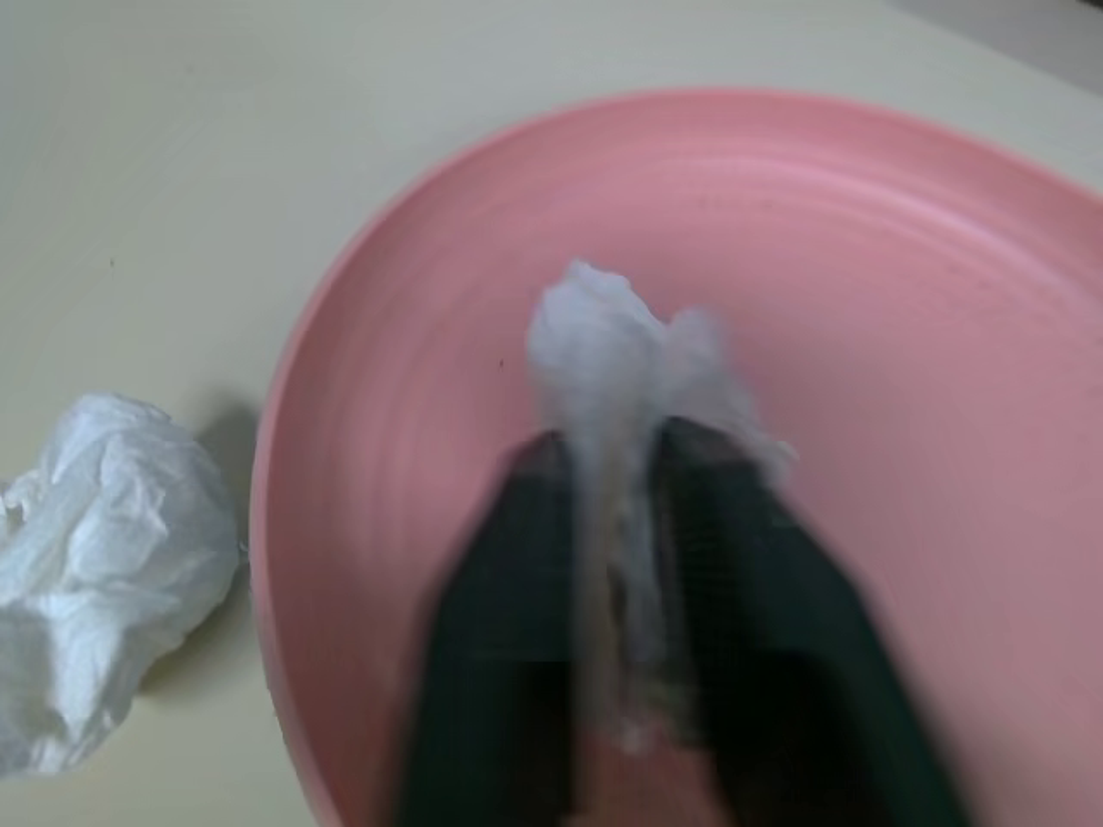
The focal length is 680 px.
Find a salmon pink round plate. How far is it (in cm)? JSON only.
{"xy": [902, 276], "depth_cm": 16.9}
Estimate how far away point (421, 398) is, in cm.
13.5
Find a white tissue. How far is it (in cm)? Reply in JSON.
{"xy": [116, 529], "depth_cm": 10.2}
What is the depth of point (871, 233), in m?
0.174
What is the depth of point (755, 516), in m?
0.070
